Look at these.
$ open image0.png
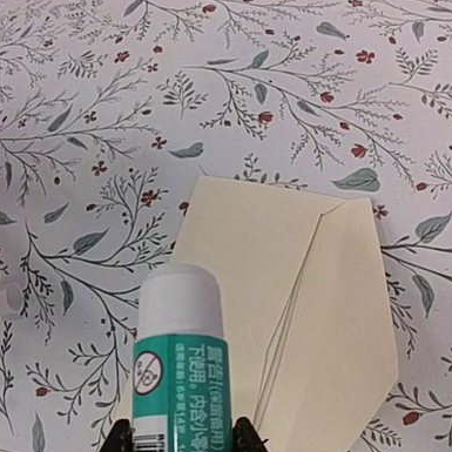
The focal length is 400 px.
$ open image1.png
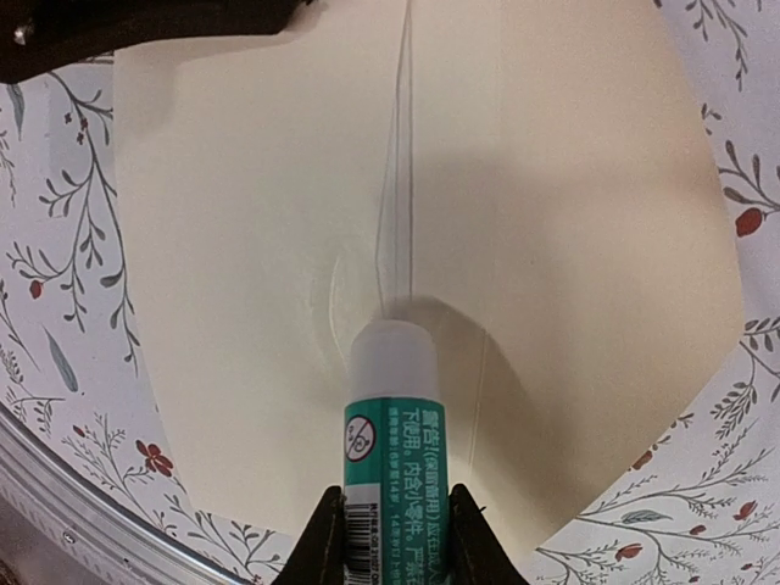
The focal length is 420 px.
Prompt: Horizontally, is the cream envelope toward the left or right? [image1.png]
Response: right

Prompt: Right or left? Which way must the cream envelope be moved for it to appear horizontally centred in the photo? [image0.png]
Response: left

